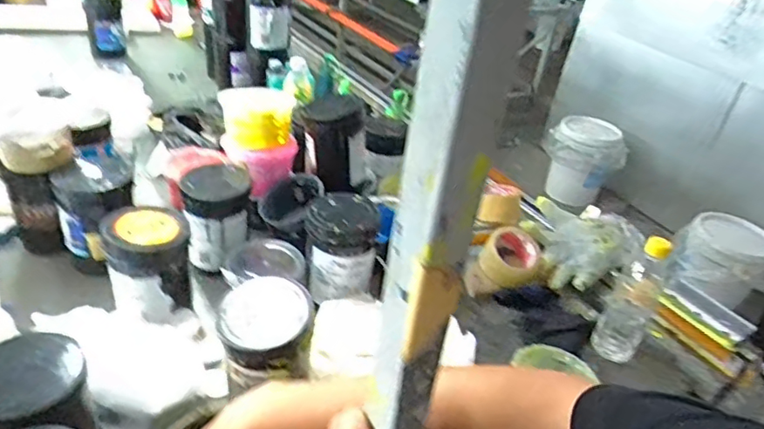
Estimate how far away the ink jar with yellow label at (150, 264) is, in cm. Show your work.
Endpoints: (149, 206), (149, 322)
Real span ≈ 16.6 cm
Apparent span = 322 − 206 = 116 px
Focal length ≈ 560 px
Depth = focal length × real span / apparent span = 560 × 16.6 / 116 = 80.1 cm
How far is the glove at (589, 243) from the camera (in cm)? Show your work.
Endpoints: (529, 233), (642, 234)
Real span ≈ 21.4 cm
Apparent span = √((642 − 529)² + (234 − 233)²) = 113 px
Depth = focal length × real span / apparent span = 560 × 21.4 / 113 = 106.1 cm
